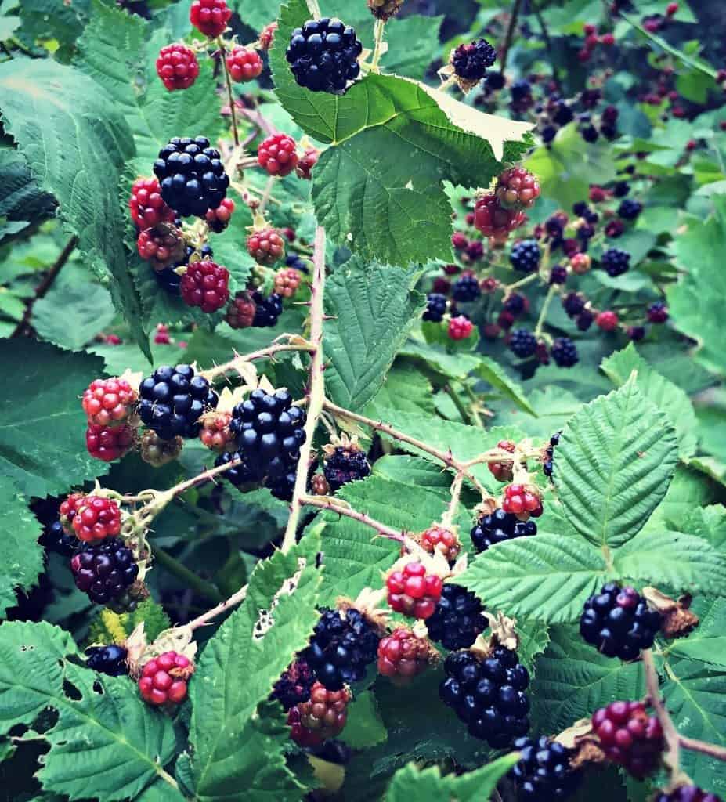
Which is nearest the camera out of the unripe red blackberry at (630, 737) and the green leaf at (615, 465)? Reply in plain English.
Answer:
Comparing the unripe red blackberry at (630, 737) with the green leaf at (615, 465), the nearer to the camera is the unripe red blackberry.
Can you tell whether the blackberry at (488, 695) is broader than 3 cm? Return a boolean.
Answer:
false
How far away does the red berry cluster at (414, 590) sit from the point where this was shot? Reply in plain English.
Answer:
The range from the camera to the red berry cluster at (414, 590) is 26.7 cm.
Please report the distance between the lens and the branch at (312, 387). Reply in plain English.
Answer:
Relative to the camera, the branch at (312, 387) sits at a depth of 33.2 cm.
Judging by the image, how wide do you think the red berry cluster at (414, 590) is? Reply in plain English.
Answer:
The real width of the red berry cluster at (414, 590) is roughly 1.3 cm.
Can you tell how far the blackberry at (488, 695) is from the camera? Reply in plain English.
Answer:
The blackberry at (488, 695) sits 26.9 cm from the camera.
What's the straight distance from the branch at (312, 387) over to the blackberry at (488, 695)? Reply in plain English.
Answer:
The 3D distance between the branch at (312, 387) and the blackberry at (488, 695) comes to 10.5 cm.
